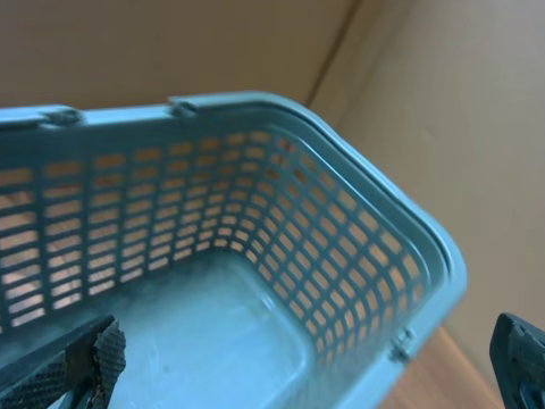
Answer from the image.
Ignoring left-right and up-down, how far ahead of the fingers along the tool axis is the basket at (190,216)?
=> 34.1 centimeters
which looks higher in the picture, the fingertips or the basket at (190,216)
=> the basket at (190,216)
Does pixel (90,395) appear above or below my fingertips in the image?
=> below
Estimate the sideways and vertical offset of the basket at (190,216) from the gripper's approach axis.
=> 15.0 centimeters left, 14.5 centimeters down
